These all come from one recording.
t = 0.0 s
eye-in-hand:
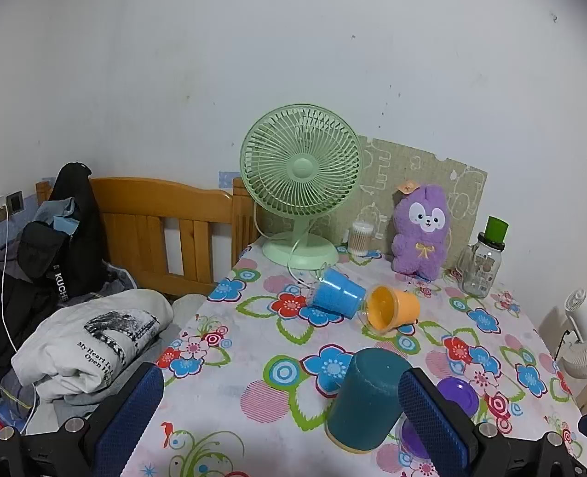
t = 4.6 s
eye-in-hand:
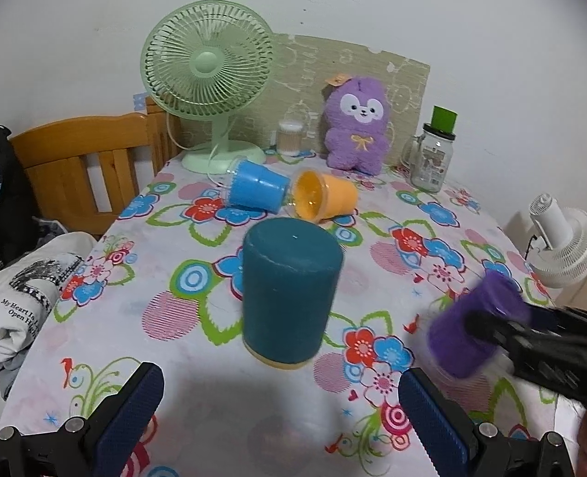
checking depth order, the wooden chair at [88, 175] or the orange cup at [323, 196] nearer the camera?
the orange cup
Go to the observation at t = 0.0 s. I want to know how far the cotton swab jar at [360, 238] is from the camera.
approx. 67.0 cm
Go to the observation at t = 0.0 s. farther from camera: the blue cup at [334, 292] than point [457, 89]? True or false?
false
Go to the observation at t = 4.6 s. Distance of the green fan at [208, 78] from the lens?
approx. 37.1 cm
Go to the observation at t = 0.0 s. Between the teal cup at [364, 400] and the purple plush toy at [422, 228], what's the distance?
approx. 48.1 cm
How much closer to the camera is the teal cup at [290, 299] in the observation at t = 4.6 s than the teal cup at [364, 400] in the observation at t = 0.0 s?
3.6 cm
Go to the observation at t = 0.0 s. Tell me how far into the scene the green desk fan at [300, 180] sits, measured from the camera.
approx. 47.9 cm
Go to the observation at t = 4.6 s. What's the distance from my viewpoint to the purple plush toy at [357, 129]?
approx. 53.4 cm
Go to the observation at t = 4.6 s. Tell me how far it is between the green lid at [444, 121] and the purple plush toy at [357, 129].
approx. 18.2 cm
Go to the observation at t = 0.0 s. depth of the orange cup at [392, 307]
approx. 41.1 cm
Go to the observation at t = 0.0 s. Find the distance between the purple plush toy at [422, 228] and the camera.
approx. 59.0 cm
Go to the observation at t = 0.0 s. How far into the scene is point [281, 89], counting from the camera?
approx. 62.3 cm
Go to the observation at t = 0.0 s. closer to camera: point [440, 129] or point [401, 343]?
point [401, 343]
